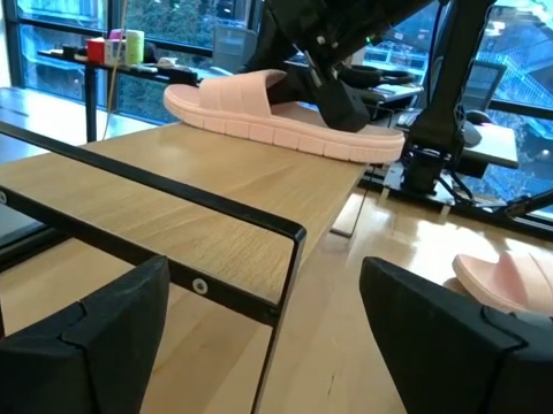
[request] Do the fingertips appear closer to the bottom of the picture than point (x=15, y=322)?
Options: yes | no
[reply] no
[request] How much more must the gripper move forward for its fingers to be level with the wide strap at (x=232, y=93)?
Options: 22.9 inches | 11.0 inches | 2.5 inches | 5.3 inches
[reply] 11.0 inches
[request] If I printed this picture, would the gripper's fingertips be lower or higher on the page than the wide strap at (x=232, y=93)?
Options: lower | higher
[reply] lower
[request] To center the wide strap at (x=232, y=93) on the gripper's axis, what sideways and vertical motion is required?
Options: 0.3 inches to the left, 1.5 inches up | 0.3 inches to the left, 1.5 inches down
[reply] 0.3 inches to the left, 1.5 inches up
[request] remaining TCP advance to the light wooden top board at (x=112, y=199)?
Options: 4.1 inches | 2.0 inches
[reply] 4.1 inches
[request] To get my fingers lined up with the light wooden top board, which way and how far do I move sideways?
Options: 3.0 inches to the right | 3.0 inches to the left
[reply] 3.0 inches to the left
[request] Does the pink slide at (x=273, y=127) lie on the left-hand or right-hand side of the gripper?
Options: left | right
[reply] right
